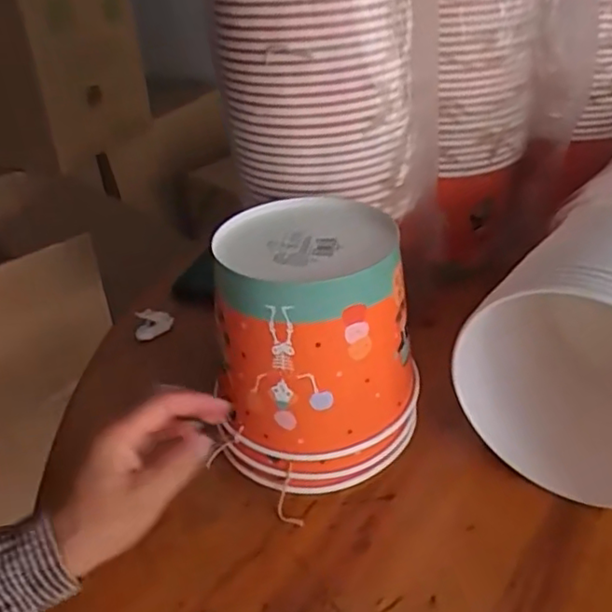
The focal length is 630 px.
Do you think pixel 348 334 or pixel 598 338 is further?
pixel 598 338

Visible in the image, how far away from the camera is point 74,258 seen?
719 millimetres

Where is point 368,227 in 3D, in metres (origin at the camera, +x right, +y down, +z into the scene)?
(0.043, -0.054, 0.436)

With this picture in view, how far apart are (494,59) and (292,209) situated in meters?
0.23

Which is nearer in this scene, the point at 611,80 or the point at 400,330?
the point at 400,330

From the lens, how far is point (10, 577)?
35.3 centimetres

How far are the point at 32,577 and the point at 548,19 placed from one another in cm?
54.5

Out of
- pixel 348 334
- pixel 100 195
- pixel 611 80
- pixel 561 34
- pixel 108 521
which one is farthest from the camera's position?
pixel 100 195

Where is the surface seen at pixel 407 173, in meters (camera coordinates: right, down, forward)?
(0.081, -0.107, 0.510)

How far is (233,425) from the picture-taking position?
1.516ft

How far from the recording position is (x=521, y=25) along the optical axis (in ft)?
1.75

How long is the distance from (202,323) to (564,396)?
1.189 feet

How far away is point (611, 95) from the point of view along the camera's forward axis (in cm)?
64.1

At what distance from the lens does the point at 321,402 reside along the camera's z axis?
0.43 m

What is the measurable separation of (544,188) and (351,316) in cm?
37.3

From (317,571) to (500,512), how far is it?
0.438ft

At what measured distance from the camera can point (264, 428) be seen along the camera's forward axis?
45.1 cm

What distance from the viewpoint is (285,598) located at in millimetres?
395

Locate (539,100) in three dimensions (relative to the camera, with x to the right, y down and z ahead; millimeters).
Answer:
(217, -191, 589)

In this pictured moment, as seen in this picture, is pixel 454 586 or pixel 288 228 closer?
pixel 454 586

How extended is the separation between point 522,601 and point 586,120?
477 millimetres

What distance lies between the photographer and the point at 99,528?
0.37 m

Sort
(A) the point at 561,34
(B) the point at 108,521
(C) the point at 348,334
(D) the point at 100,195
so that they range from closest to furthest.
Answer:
1. (B) the point at 108,521
2. (C) the point at 348,334
3. (A) the point at 561,34
4. (D) the point at 100,195
